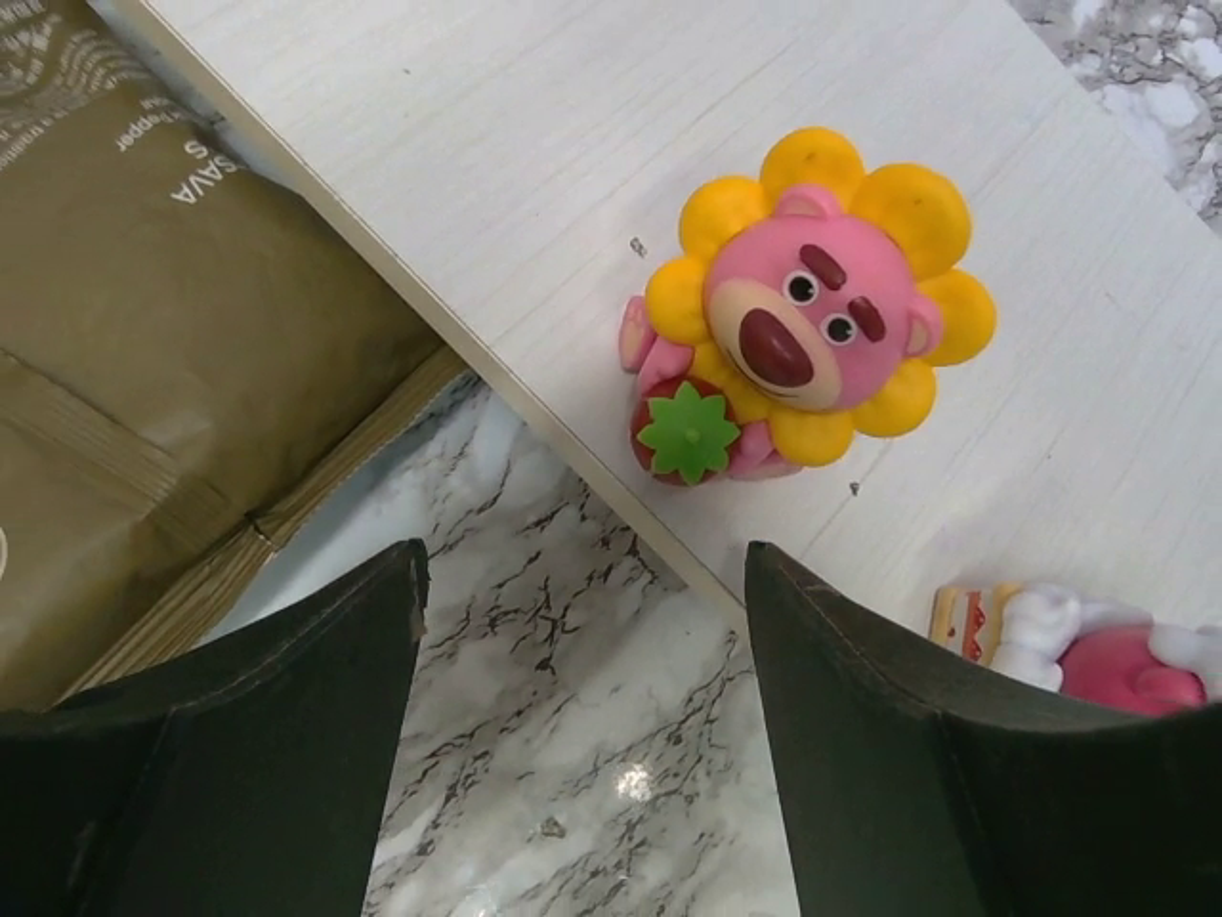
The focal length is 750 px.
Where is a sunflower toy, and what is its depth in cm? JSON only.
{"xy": [799, 325], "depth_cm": 12.3}
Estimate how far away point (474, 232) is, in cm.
16.0
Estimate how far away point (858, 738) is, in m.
0.08
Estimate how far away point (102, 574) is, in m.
0.14
